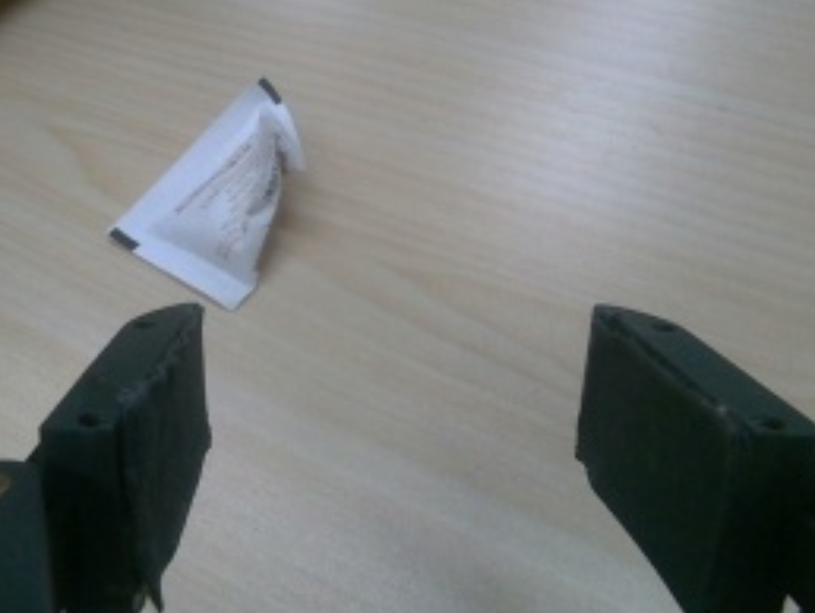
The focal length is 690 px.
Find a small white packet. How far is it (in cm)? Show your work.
Position in the image: (210, 197)
Endpoints: (167, 274), (298, 138)
Apparent span = sqrt((298 - 167)**2 + (274 - 138)**2) = 189 px
Real span ~ 5.5 cm
Distance = focal length * real span / apparent span = 690 * 5.5 / 189 = 20.1 cm
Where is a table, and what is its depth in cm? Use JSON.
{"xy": [639, 127], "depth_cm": 23.1}
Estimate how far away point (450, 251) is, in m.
0.197
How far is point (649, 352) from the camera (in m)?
0.084
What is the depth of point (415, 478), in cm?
15.3
